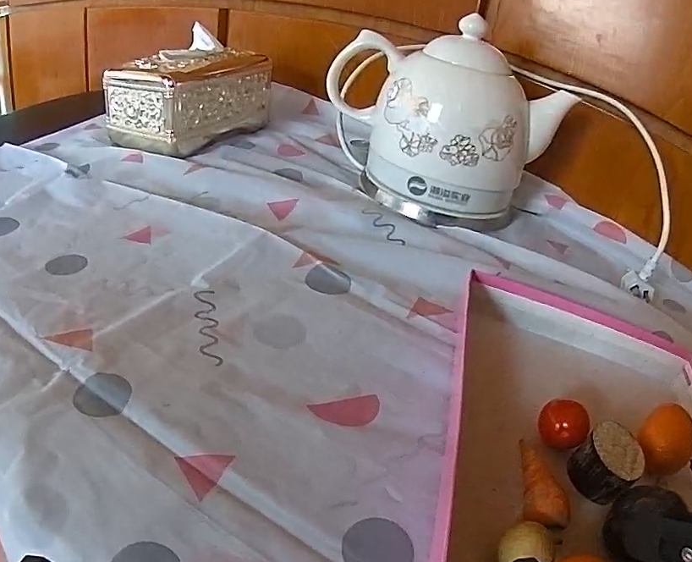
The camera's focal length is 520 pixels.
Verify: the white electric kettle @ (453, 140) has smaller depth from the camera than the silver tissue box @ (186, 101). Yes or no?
yes
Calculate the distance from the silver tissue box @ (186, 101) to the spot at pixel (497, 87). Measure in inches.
About 11.6 in.
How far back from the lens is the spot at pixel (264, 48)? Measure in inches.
The spot at pixel (264, 48) sits about 27.1 in away.
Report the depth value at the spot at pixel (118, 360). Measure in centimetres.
That's 25.2 cm.
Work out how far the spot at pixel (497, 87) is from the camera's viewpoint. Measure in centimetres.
Approximately 42.0 cm.
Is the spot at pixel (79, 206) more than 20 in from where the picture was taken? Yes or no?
no
